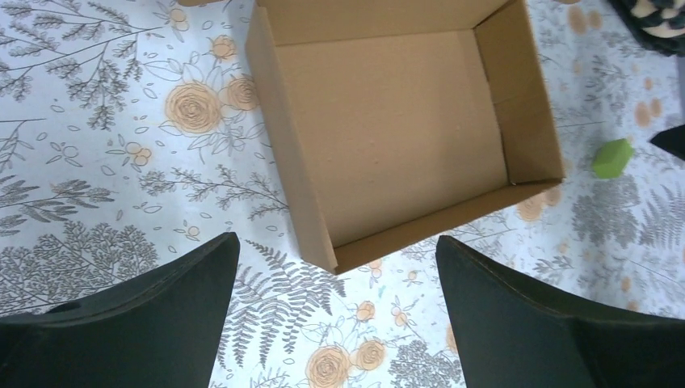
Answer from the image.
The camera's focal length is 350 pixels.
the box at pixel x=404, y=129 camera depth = 34 centimetres
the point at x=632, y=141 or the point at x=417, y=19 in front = The point at x=417, y=19
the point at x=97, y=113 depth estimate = 24 centimetres
